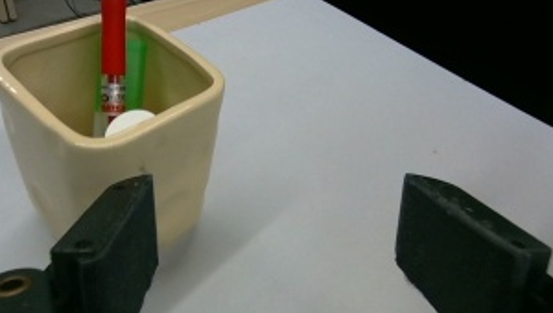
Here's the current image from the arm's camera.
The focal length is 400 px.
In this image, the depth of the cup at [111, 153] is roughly one hundred forty-eight millimetres.
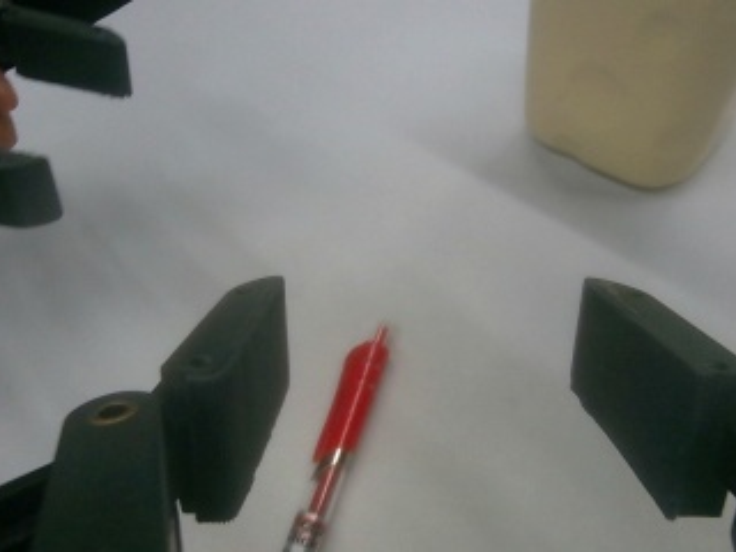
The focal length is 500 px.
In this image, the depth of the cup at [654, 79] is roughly one hundred seventy-seven millimetres.
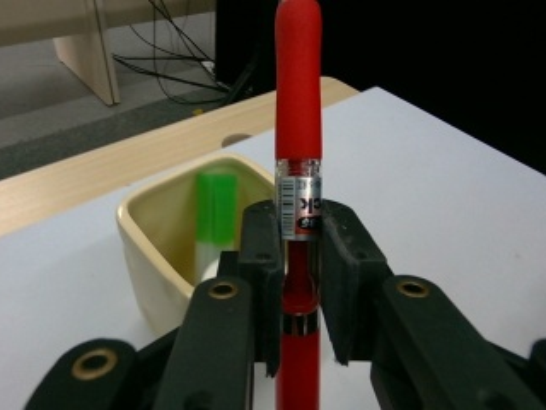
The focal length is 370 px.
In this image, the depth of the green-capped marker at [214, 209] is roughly two hundred five millimetres.
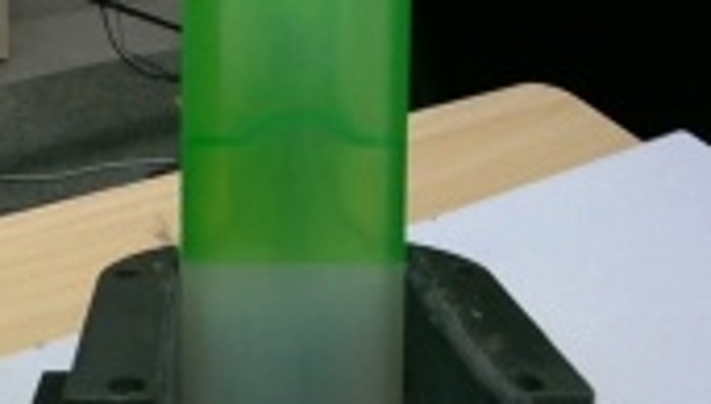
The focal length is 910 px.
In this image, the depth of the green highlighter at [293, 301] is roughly eighty-four millimetres.
